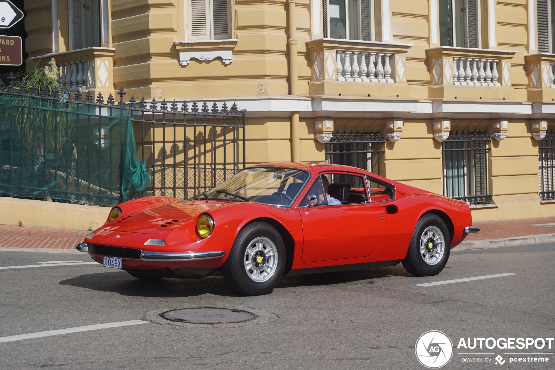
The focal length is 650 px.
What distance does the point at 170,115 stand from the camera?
1408 cm

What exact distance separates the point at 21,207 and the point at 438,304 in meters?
8.22

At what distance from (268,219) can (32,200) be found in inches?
270

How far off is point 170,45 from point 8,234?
5.34 m

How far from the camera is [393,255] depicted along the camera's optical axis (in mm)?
8039

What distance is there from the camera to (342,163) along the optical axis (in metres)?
15.6

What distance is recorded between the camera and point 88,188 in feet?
41.5

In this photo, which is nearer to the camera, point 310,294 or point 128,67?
point 310,294

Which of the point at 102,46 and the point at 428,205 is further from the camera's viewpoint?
the point at 102,46

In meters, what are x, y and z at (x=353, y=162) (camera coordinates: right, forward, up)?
(1.84, 15.71, 0.56)

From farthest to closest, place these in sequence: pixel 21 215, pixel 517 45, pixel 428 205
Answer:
pixel 517 45
pixel 21 215
pixel 428 205

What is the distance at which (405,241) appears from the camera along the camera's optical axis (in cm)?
810

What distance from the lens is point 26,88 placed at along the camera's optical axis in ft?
45.7

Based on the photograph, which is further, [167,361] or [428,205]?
[428,205]

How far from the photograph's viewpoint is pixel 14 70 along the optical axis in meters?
17.8

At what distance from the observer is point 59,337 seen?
4.98 m

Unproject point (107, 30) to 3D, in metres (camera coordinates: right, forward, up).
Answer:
(-3.86, 14.73, 3.51)

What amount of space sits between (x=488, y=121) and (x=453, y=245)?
369 inches

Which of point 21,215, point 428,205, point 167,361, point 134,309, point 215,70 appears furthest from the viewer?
point 215,70

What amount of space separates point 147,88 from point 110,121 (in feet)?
5.01

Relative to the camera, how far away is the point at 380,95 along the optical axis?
48.5 feet

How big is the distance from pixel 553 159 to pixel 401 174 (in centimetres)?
603

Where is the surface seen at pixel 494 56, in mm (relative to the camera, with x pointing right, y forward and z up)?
(5516, 16516, 3277)
